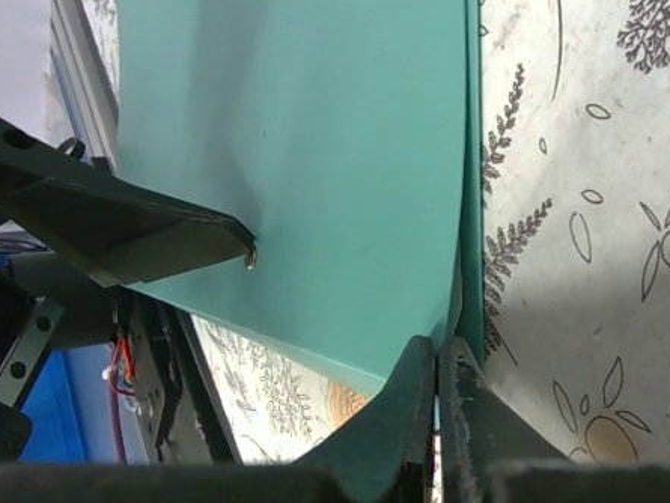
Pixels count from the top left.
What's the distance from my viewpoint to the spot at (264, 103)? 22.6 cm.
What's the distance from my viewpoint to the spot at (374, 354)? 17.8 cm.
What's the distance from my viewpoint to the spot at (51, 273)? 40.7 cm.
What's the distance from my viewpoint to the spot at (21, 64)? 64.9 cm.
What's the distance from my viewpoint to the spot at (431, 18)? 14.9 cm.
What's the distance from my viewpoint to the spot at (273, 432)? 26.9 cm.
